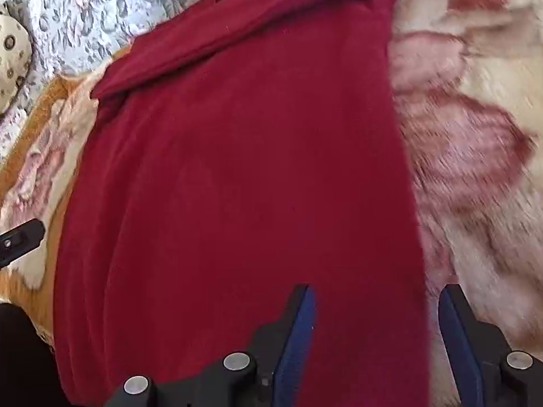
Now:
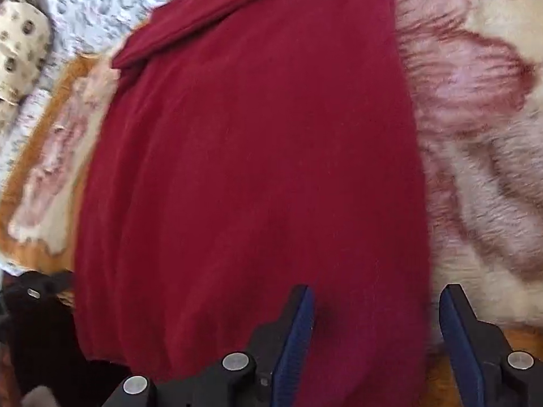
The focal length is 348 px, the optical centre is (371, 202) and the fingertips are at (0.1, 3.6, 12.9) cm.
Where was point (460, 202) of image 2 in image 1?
[457, 279]
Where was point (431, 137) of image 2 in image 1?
[429, 212]
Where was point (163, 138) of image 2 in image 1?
[149, 182]
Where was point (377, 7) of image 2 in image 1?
[371, 60]
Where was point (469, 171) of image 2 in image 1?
[466, 247]
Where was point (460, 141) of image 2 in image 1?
[457, 217]
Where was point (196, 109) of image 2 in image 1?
[182, 157]
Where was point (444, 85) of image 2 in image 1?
[441, 155]
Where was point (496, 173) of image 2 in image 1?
[493, 250]
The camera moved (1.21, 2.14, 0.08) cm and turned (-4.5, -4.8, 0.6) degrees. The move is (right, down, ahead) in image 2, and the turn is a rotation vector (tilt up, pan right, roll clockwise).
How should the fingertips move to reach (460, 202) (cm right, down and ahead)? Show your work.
In image 1: (457, 279)
Lens distortion: small
With the camera's turn undone = (457, 279) rotated by (4.5, 4.8, -0.6) degrees = (488, 251)
Disparity in y = 251 - 202 = 49 px
Pixels from centre = 251 - 202 = 49 px
Depth = (focal length · move down - pixels from centre · move ahead) / disparity = (348 · 2.14 - 49 · 0.08) / 49 = (744.72 - 3.92) / 49 = 740.8 / 49 = 15.1 cm
Right of the camera = (x - centre x) · depth / focal length = (460 - 371) · 15.1 / 348 = 3.9 cm
Down from the camera = (y - centre y) · depth / focal length = (202 - 202) · 15.1 / 348 = 0.0 cm
From the fingertips = (right, down, depth) - fingertips = (3.9, 0.0, 15.1) - (0.1, 3.6, 12.9) = (3.8, -3.6, 2.2) cm
If I closed now, would that point be between the fingertips? no
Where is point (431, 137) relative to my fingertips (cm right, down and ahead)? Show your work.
In image 1: (429, 212)
Lens distortion: small
With the camera's turn undone = (429, 212) rotated by (4.5, 4.8, -0.6) degrees = (460, 184)
Disparity in y = 184 - 137 = 47 px
Pixels from centre = 184 - 202 = -18 px
Depth = (focal length · move down - pixels from centre · move ahead) / disparity = (348 · 2.14 - (-18) · 0.08) / 47 = (744.72 - (-1.44)) / 47 = 746.16 / 47 = 15.9 cm
Right of the camera = (x - centre x) · depth / focal length = (431 - 371) · 15.9 / 348 = 2.7 cm
Down from the camera = (y - centre y) · depth / focal length = (137 - 202) · 15.9 / 348 = -3.0 cm
From the fingertips = (right, down, depth) - fingertips = (2.7, -3.0, 15.9) - (0.1, 3.6, 12.9) = (2.6, -6.6, 3.0) cm
If I closed now, would that point be between the fingertips? no
